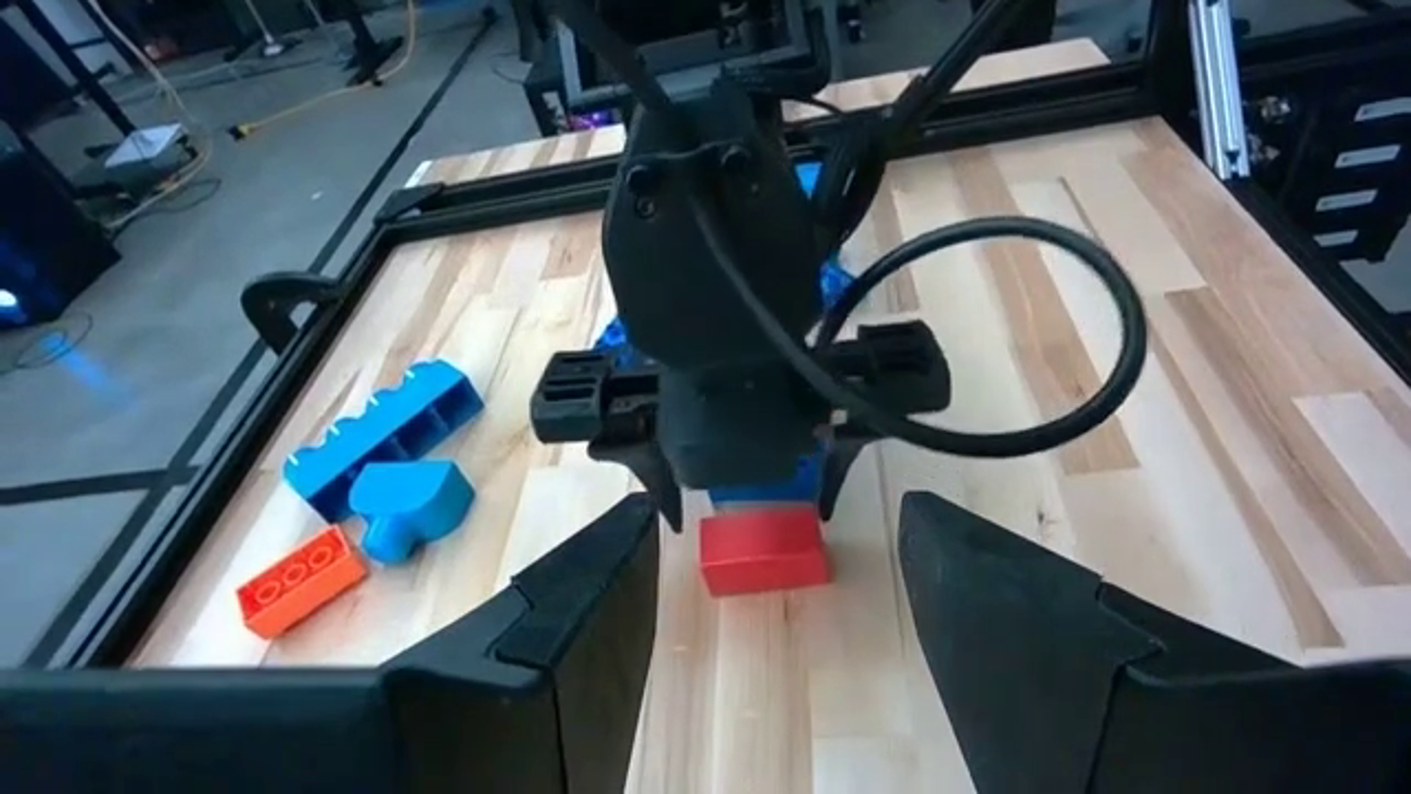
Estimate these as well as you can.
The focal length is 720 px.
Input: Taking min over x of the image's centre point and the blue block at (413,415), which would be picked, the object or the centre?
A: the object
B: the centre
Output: A: the object
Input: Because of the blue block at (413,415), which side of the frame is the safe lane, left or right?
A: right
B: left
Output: A: right
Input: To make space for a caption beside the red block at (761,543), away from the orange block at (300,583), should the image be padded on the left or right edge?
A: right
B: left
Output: A: right
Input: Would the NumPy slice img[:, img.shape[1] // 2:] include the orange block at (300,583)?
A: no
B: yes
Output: A: no
